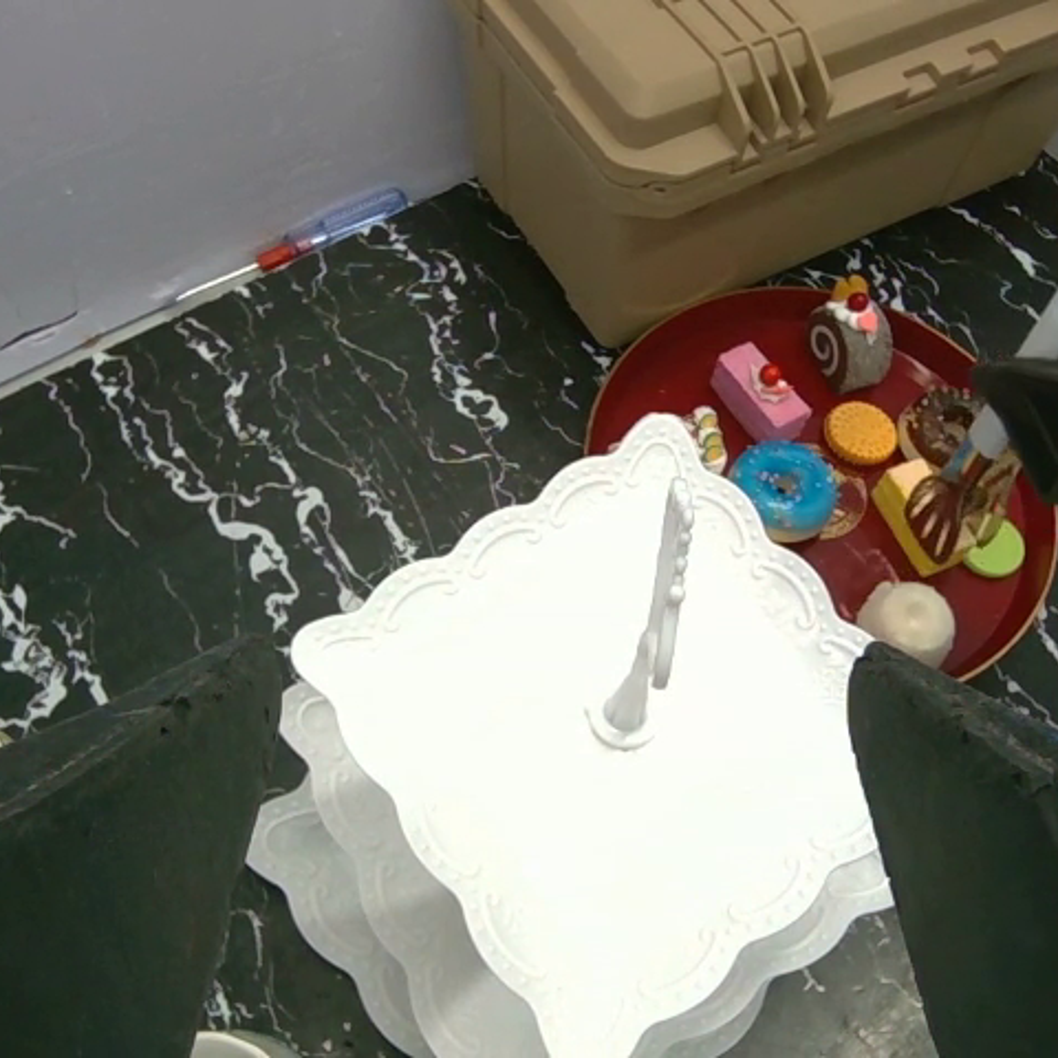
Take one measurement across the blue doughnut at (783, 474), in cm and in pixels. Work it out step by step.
Actual size ≈ 6.6 cm
Edge pixels: (759, 443), (821, 530)
Size in the image = √((821 - 759)² + (530 - 443)²) = 107 px
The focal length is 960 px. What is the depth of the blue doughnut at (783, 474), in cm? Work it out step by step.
Distance from the camera = focal length × actual size / size in the image = 960 × 6.6 / 107 = 59.2 cm
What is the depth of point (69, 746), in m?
0.10
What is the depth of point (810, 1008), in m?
0.48
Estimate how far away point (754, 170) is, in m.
0.52
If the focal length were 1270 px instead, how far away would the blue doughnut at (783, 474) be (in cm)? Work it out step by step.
Distance from the camera = focal length × actual size / size in the image = 1270 × 6.6 / 107 = 78.3 cm
